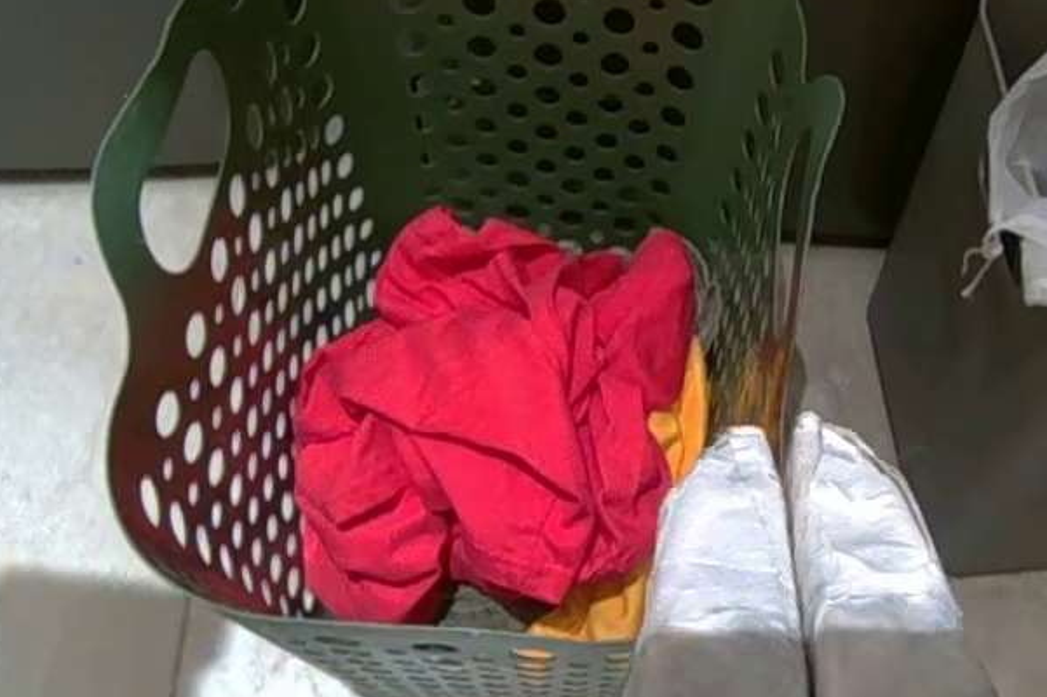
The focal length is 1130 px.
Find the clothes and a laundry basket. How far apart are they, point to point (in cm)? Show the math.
Clothes: at (495, 413), depth: about 56.7 cm
Laundry basket: at (476, 291), depth: about 65.0 cm
Offset in the image plane: about 8.1 cm
Depth offset = 65.0 - 56.7 = 8.3 cm
Distance = sqrt(offset in the image plane^2 + depth offset^2) = sqrt(8.1^2 + 8.3^2) = 11.6 cm
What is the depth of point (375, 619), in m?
0.64
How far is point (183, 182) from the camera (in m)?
0.81
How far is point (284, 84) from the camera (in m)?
0.58
